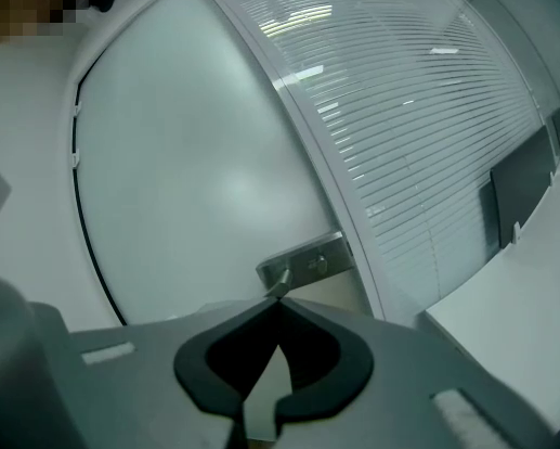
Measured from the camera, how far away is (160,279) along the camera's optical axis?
0.405m

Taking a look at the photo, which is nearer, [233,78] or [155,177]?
[233,78]

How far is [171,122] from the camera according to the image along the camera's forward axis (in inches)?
13.54

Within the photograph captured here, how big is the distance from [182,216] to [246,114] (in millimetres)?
288

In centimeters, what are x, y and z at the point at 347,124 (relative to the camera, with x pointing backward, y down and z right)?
(-28.9, -20.5, 13.8)

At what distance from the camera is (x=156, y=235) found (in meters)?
0.388

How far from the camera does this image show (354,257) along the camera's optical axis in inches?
12.16

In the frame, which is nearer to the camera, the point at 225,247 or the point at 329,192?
the point at 329,192

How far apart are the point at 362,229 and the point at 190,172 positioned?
405mm

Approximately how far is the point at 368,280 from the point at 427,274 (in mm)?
165

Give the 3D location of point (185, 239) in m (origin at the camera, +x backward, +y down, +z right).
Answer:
(-0.378, 0.038, -0.237)

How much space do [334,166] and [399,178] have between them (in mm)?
147

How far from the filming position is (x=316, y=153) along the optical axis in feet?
0.965

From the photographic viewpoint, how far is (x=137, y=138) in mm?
361

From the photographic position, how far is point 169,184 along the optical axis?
36.5 centimetres

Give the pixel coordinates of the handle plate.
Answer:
(304, 259)

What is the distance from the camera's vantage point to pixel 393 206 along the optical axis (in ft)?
0.984

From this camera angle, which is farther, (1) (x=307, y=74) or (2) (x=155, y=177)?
(2) (x=155, y=177)
